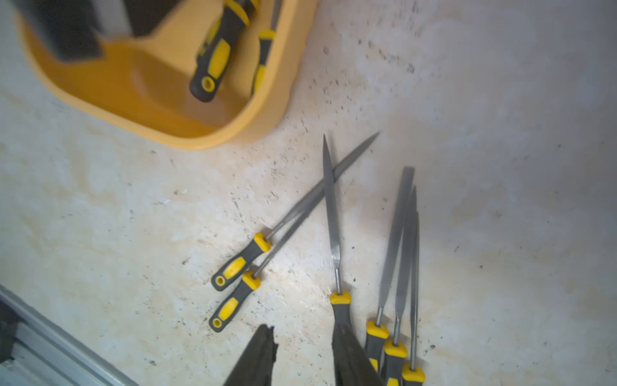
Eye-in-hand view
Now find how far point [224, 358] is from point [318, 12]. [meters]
I get 0.287 meters.
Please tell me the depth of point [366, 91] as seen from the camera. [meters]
That's 0.155 meters.
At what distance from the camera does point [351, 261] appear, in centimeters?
17.3 centimeters.
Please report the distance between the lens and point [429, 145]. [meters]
It's about 0.152 meters away.
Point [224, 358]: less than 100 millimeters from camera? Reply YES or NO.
NO
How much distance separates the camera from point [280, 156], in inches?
Somewhere near 6.8 inches.
